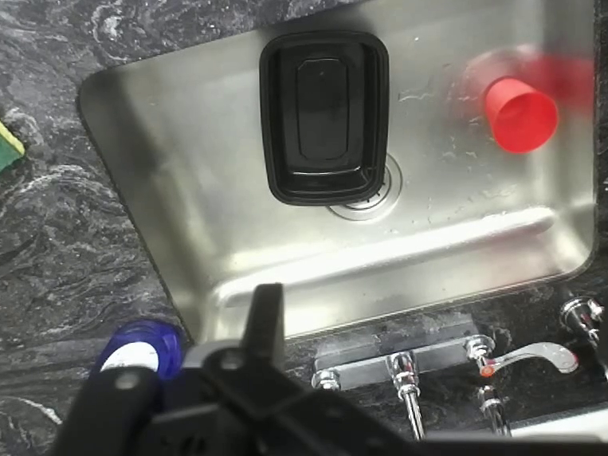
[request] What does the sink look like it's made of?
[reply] Stainless steel
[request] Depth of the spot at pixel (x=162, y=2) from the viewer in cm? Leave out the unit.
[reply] 56.1
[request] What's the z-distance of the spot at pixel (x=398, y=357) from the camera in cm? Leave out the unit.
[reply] 80.0
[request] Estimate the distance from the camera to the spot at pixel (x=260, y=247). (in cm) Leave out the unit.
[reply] 86.7
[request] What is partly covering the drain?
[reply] A black rectangular container is partly over the drain.
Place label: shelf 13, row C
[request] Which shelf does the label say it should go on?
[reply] It should go on shelf 13.
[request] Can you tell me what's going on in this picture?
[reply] A robot gripper is seen from above a metal sink holding a black container and a red cup, with a faucet, a blue bottle and a bit of sponge around it.
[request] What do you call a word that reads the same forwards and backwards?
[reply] A palindrome
